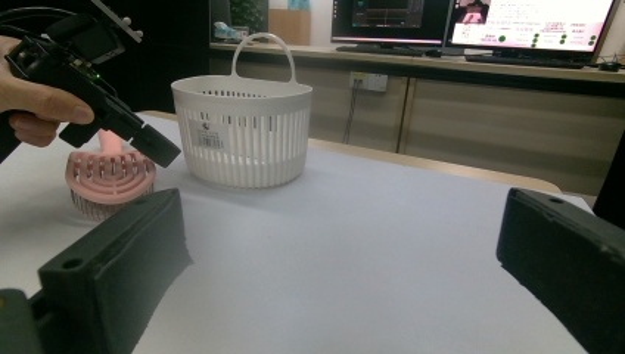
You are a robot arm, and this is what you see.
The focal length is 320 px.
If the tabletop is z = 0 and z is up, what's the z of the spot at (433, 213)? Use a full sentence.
The spot at (433, 213) is 0 mm above the tabletop.

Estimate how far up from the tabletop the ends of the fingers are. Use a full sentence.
To bring its tips level with the tabletop, the hand must descend 110 mm.

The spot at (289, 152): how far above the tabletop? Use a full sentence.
Relative to the tabletop, the height of the spot at (289, 152) is 39 mm.

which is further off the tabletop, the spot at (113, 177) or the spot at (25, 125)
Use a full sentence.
Of the spot at (113, 177) and the spot at (25, 125), the spot at (25, 125) is higher.

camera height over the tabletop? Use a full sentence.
The lens's height over the tabletop is 163 mm.

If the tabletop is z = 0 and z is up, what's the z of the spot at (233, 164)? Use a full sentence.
Relative to the tabletop, the height of the spot at (233, 164) is 31 mm.

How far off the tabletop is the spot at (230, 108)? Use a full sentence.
Relative to the tabletop, the height of the spot at (230, 108) is 89 mm.

